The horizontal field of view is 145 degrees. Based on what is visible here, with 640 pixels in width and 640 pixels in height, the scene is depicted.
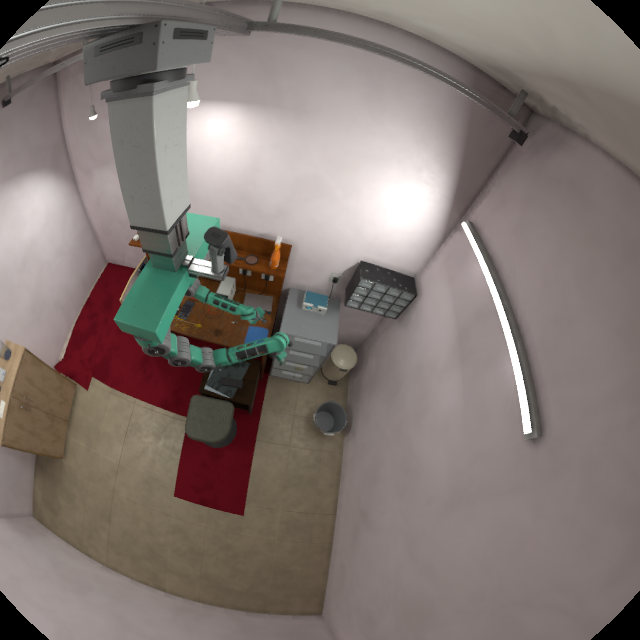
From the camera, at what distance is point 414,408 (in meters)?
1.272

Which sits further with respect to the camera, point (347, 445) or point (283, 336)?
point (347, 445)

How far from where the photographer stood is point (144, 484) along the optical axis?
1469 mm

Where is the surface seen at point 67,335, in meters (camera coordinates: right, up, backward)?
(-2.828, -0.174, -1.812)

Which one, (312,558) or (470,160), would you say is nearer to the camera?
(470,160)

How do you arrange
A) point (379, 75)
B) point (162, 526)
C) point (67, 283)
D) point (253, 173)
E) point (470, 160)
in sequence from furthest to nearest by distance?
point (67, 283)
point (162, 526)
point (253, 173)
point (470, 160)
point (379, 75)

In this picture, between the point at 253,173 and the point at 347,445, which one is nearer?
the point at 253,173

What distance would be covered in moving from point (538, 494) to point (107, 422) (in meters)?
2.915

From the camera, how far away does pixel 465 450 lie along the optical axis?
0.806m

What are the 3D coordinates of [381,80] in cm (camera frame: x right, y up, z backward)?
(25.1, 97.7, -67.8)

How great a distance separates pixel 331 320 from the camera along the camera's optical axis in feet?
5.823

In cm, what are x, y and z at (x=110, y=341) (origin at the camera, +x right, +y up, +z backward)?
(-219.6, -22.5, -200.3)

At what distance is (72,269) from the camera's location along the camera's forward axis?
1.768 metres

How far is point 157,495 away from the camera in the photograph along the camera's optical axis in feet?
4.790

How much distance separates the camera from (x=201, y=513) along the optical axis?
150.4 centimetres

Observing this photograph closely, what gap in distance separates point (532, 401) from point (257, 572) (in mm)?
2347

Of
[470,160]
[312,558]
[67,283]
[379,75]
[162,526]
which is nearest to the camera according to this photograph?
[379,75]

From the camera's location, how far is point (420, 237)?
1344 mm

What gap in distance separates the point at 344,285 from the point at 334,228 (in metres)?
0.493

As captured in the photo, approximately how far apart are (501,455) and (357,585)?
142.4 cm

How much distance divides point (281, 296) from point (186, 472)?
5.640 feet

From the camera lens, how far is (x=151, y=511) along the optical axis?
135.9 cm

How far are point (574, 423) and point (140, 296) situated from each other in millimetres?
1394
